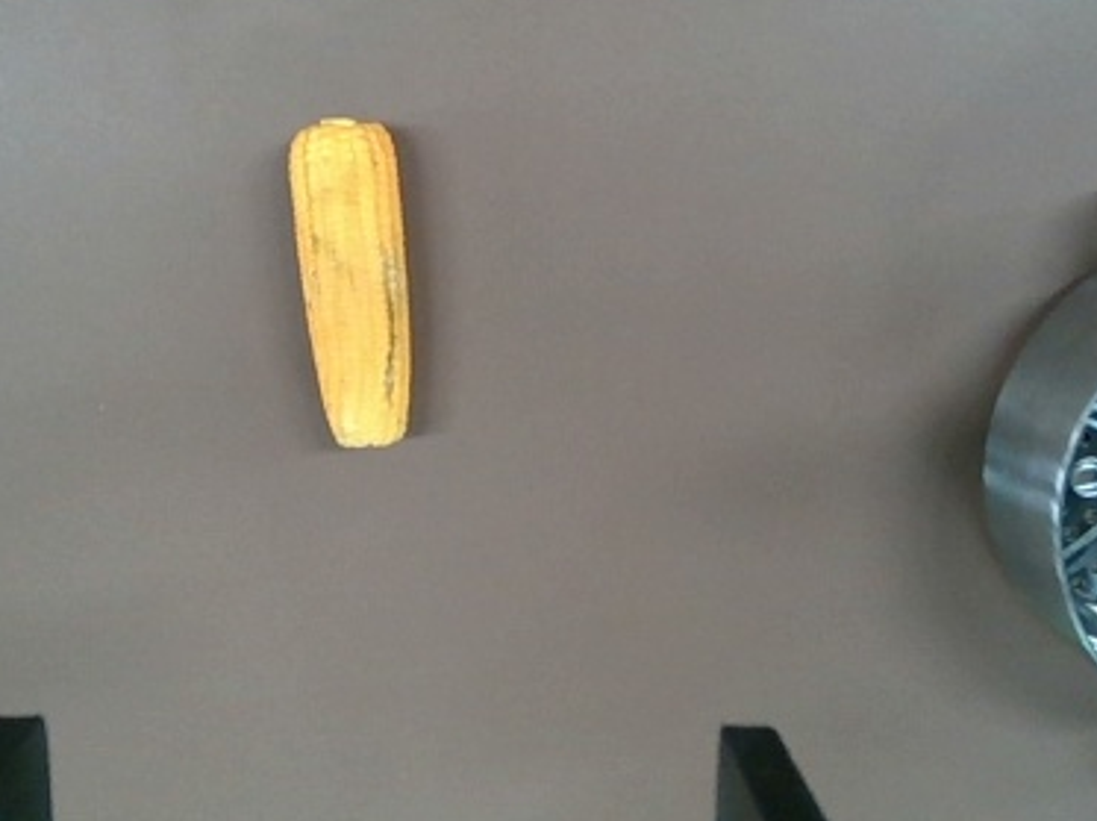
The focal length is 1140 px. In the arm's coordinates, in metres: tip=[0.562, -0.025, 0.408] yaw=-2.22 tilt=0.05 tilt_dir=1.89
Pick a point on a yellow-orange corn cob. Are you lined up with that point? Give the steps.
Yellow-orange corn cob: at (357, 281)
Going straight down, the gripper lands at: (461, 328)
Offset right in the picture ≈ -0.047 m
Offset up in the picture ≈ 0.030 m
Picture right, in the arm's axes = (cos(yaw), sin(yaw)) = (cos(-2.22), sin(-2.22)) = (-0.605, -0.797)
Picture up, in the arm's axes = (-sin(yaw), cos(yaw)) = (0.797, -0.605)
Move = offset right × picture right + offset up × picture up = -0.047 × (-0.605, -0.797) + 0.030 × (0.797, -0.605) = (0.052, 0.019) m
New position = tip + move = (0.562, -0.025) + (0.052, 0.019) = (0.614, -0.006) m
Distance to move = √(0.052² + 0.019²) = 0.055 m
Lined up (within 0.02 m)? 0.055 ≥ 0.02, so no
